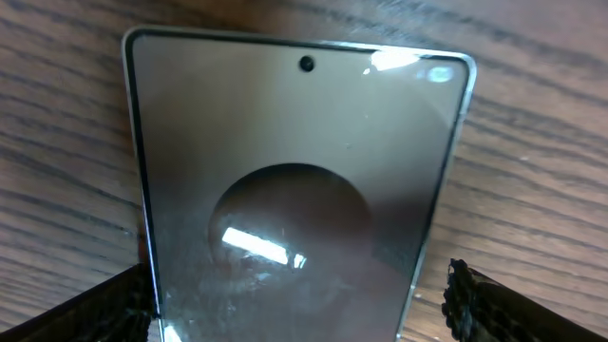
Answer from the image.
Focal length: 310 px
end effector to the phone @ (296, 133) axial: 1.1 cm
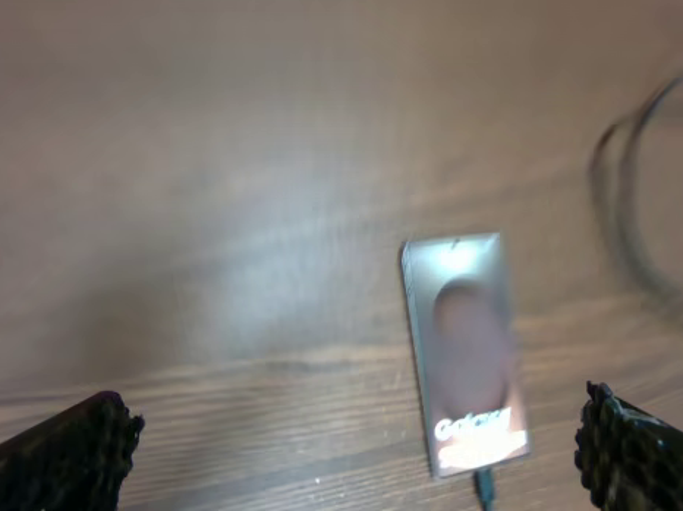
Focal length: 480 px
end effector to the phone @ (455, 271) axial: 23.2 cm
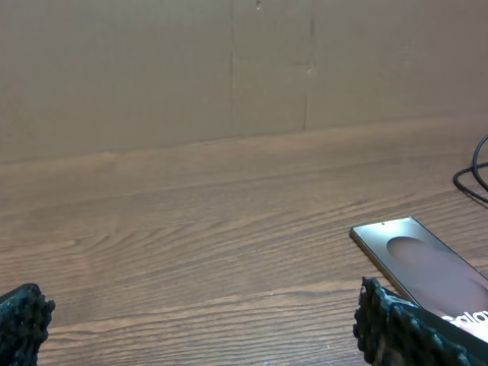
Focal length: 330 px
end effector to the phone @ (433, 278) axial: 16.6 cm
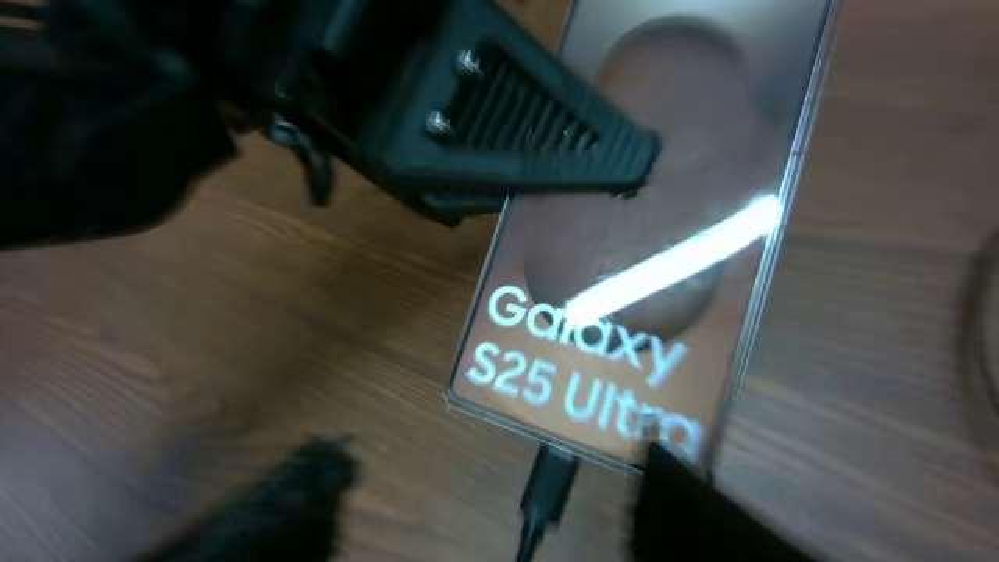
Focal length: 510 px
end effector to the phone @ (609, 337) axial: 4.9 cm
